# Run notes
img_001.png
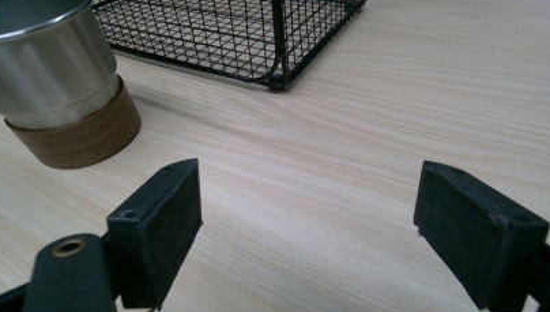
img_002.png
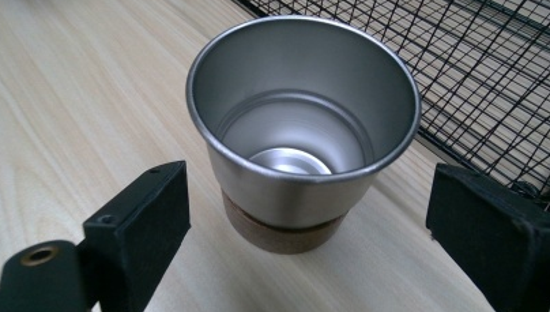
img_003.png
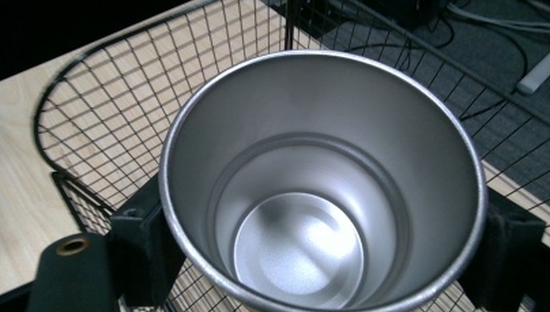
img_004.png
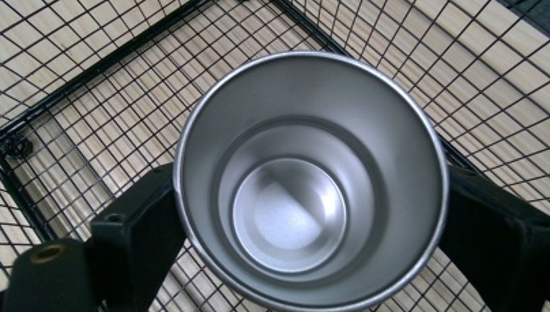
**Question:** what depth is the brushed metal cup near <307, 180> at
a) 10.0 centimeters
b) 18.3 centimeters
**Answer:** a) 10.0 centimeters

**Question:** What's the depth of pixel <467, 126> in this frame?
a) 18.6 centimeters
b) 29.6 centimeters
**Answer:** a) 18.6 centimeters

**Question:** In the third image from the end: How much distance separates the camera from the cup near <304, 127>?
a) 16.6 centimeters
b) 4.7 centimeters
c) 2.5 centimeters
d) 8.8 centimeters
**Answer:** a) 16.6 centimeters

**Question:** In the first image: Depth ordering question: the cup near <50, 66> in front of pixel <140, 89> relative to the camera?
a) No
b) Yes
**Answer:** b) Yes

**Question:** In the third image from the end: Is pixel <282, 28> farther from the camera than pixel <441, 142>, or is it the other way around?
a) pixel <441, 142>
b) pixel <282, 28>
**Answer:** a) pixel <441, 142>

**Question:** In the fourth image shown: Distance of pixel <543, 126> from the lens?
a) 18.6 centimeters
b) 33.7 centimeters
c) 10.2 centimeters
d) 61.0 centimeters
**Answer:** a) 18.6 centimeters

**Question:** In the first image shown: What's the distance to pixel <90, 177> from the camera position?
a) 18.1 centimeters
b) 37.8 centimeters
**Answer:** a) 18.1 centimeters

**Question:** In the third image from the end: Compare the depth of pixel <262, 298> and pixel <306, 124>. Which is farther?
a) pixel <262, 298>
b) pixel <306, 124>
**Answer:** b) pixel <306, 124>

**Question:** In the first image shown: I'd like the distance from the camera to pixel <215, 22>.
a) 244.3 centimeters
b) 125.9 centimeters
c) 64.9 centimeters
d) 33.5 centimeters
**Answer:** d) 33.5 centimeters

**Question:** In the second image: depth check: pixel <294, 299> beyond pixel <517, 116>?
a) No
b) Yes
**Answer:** a) No

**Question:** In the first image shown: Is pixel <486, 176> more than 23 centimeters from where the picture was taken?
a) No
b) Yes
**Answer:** a) No

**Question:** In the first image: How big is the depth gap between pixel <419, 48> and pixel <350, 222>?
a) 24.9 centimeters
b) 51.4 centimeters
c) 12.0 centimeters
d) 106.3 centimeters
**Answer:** c) 12.0 centimeters

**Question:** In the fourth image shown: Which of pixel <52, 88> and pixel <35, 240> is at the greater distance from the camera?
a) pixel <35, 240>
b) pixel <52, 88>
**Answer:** b) pixel <52, 88>

